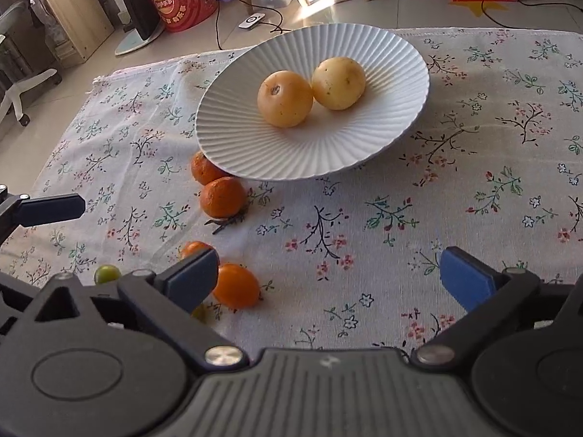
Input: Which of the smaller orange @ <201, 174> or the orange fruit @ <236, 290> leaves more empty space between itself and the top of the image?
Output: the orange fruit
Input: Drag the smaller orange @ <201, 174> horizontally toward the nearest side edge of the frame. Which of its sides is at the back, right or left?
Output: right
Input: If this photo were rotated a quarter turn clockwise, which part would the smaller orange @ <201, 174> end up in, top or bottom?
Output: top
